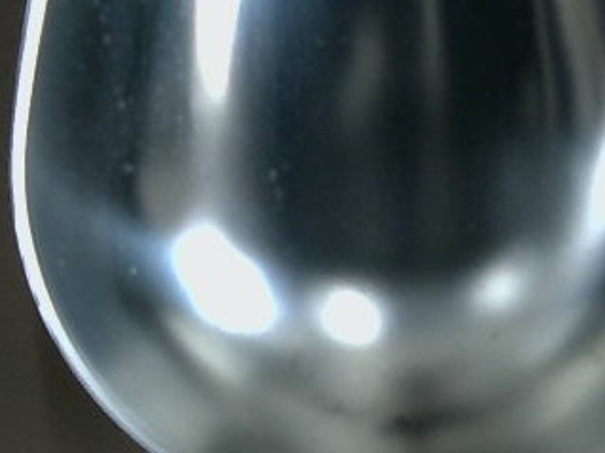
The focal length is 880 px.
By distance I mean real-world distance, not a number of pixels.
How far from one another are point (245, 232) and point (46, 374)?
5.5 centimetres

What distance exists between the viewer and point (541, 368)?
12.3cm

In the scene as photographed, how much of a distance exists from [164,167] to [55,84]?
0.02 metres

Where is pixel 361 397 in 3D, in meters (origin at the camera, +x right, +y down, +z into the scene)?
(0.008, 0.024, 0.122)

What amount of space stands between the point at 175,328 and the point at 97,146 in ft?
0.09

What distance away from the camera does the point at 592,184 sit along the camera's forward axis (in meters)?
0.13

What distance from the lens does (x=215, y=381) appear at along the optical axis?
12.4 cm

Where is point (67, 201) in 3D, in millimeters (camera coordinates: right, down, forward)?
(-34, -3, 126)

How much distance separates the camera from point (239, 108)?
0.13 meters

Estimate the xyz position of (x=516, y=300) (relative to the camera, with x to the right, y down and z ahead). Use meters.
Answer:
(0.031, 0.011, 0.127)

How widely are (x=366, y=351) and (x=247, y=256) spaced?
0.074ft

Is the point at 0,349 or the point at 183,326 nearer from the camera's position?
the point at 183,326

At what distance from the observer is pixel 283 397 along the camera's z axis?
12.2 cm

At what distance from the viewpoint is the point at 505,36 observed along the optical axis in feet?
0.44

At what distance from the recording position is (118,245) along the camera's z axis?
128 mm

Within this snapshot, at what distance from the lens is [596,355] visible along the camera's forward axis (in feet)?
0.40

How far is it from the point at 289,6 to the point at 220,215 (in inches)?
1.30

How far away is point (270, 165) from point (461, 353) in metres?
0.04

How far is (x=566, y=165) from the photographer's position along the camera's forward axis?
130mm

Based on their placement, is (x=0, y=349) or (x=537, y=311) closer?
(x=537, y=311)
